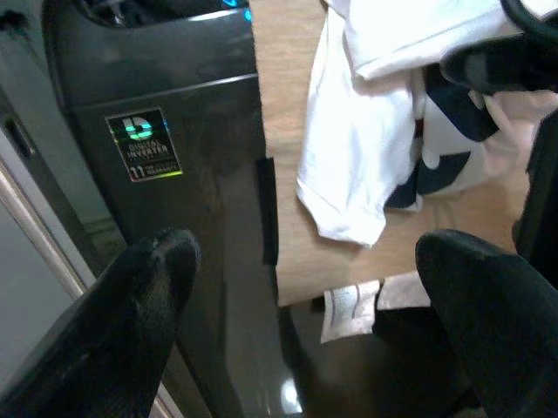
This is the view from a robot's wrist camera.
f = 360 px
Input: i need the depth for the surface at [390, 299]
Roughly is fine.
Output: 43 cm.
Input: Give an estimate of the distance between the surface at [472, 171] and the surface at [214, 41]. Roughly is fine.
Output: 26 cm.
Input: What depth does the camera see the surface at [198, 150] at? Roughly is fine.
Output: 31 cm.
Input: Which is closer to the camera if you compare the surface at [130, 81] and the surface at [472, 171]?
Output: The surface at [130, 81].
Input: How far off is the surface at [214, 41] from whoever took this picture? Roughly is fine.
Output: 27 cm.
